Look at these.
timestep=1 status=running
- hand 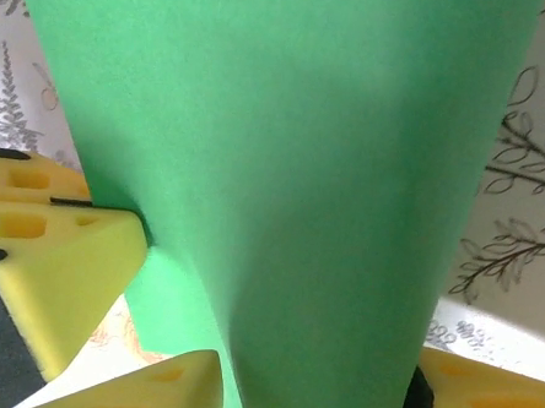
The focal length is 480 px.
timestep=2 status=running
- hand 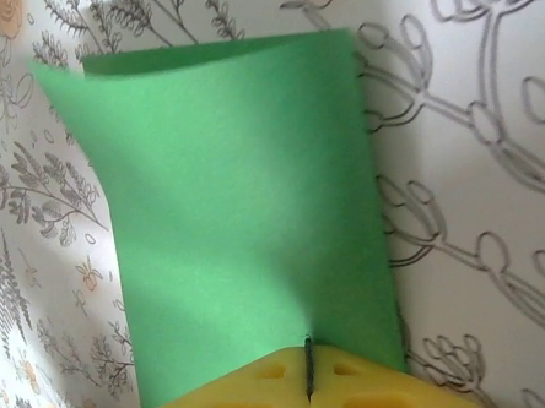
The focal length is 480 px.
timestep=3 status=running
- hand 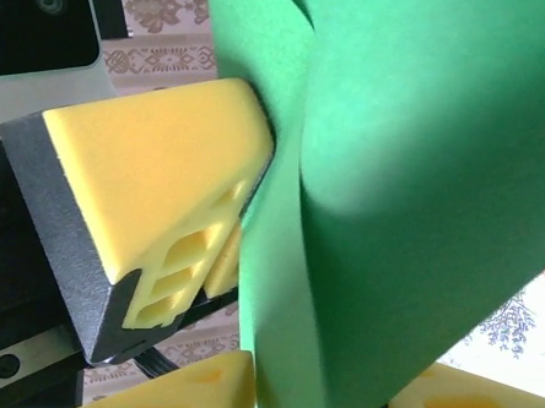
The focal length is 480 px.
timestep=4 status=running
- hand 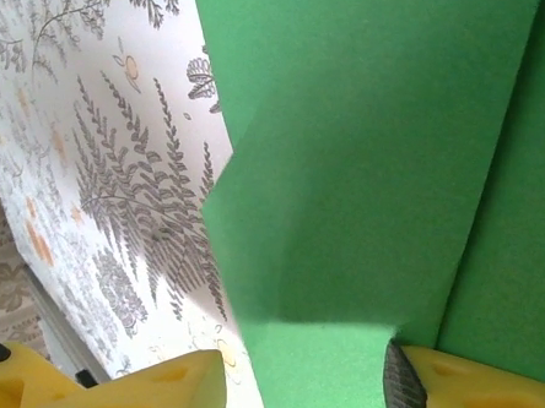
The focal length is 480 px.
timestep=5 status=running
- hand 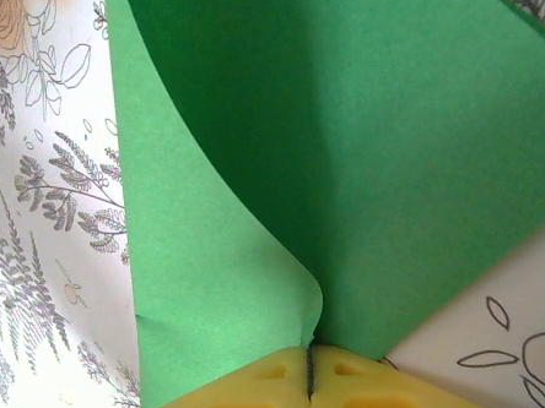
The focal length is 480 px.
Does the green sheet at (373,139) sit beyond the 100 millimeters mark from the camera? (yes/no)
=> no
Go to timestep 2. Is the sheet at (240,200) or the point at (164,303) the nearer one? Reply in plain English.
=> The sheet at (240,200) is in front.
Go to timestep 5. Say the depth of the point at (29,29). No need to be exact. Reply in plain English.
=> The point at (29,29) sits about 140 millimeters away.
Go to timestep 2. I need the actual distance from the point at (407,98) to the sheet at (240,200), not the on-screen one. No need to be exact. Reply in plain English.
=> They're about 37 millimeters apart.
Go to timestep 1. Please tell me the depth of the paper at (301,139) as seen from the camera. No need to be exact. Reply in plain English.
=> Around 79 millimeters.
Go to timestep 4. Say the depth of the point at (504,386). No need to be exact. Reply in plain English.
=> 71 millimeters from the camera.
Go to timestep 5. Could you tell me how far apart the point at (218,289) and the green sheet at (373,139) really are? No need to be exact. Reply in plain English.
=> About 49 millimeters, straight-line.
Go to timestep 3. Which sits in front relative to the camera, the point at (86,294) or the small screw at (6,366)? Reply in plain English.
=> The nearer one is the point at (86,294).
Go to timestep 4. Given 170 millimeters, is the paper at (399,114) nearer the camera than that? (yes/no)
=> yes
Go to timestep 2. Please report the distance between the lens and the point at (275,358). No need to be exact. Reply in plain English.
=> Its depth is about 84 millimeters.
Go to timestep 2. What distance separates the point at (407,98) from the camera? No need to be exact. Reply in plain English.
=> Roughly 67 millimeters from the viewpoint.
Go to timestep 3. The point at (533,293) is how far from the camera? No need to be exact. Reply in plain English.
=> Looks like 226 millimeters.
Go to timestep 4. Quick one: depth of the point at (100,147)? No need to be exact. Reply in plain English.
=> Roughly 205 millimeters from the viewpoint.
